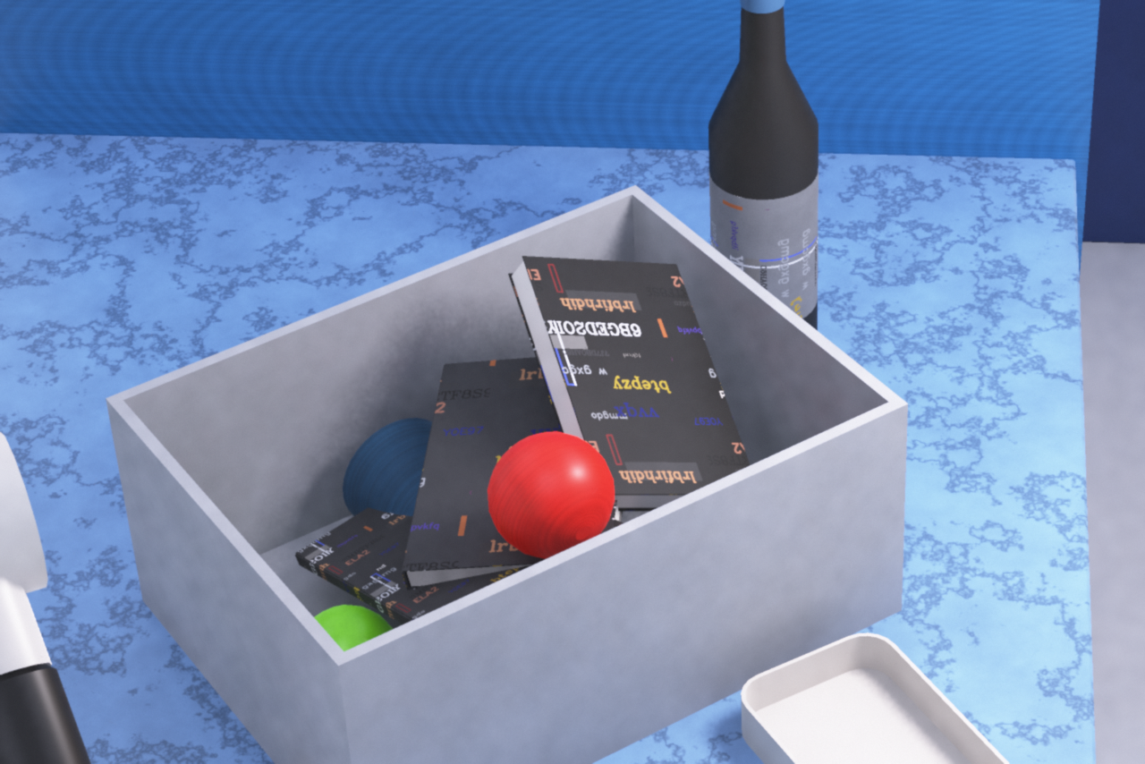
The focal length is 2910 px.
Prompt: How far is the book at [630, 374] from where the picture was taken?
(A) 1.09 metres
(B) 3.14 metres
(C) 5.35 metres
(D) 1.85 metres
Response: (D)

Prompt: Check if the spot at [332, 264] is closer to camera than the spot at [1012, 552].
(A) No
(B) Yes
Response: (A)

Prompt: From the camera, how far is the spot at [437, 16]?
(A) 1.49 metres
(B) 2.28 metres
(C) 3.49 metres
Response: (B)

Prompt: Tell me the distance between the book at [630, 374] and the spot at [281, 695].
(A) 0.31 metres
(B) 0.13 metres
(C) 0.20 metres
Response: (A)

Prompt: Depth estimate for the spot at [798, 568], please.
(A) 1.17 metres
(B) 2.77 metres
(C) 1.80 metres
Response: (C)

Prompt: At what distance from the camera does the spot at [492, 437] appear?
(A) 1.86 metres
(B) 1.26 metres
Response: (A)

